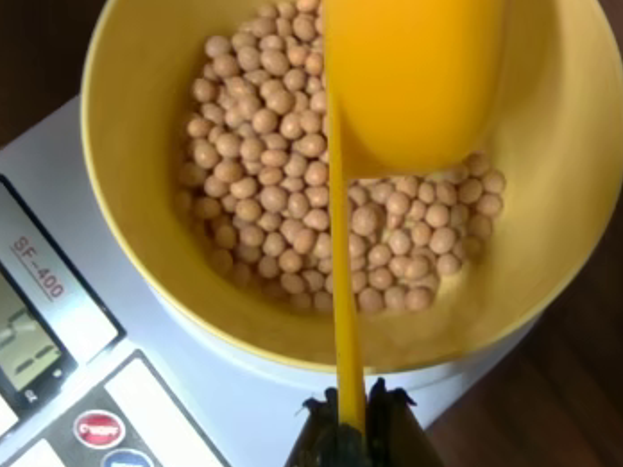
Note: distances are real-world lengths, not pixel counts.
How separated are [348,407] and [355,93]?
60 mm

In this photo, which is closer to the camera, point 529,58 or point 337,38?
point 337,38

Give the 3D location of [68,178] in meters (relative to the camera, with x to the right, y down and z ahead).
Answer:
(-0.076, -0.017, 0.185)

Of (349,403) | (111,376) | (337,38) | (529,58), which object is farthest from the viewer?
(111,376)

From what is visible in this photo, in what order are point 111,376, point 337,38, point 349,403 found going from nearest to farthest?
point 349,403 < point 337,38 < point 111,376

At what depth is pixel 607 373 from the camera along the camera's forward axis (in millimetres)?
194

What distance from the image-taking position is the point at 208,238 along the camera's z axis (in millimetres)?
152

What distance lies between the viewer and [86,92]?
125 millimetres

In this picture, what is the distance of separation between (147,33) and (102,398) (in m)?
0.10

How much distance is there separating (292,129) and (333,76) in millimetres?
42

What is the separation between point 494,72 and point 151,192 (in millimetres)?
81

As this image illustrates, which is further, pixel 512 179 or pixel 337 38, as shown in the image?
pixel 512 179

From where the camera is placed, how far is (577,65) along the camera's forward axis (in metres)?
0.13

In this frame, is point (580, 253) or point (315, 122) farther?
point (315, 122)

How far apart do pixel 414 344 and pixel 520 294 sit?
0.086 feet

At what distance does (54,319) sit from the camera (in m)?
0.18

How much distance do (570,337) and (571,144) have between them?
3.44 inches

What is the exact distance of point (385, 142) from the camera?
11.8cm

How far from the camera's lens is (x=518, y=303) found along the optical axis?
0.12 metres

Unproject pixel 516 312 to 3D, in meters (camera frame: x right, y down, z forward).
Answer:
(0.043, 0.016, 0.119)

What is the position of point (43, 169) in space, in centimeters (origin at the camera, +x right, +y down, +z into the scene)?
(-8.4, -2.0, 18.6)

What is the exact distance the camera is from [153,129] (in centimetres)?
14.4

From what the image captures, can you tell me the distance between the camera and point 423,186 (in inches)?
6.33
